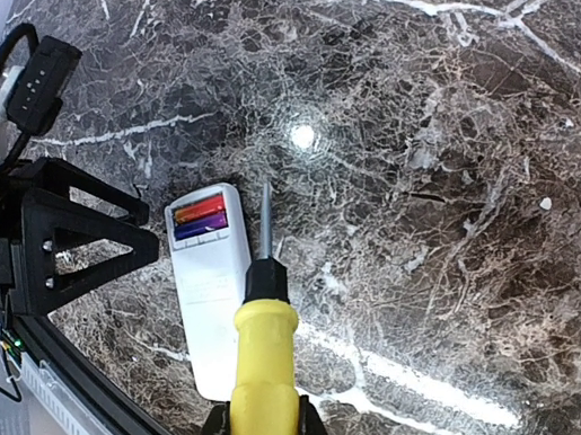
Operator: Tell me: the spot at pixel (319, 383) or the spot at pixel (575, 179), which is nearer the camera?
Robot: the spot at pixel (575, 179)
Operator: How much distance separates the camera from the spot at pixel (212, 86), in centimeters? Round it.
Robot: 25cm
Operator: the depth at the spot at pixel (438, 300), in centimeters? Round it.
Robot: 18cm
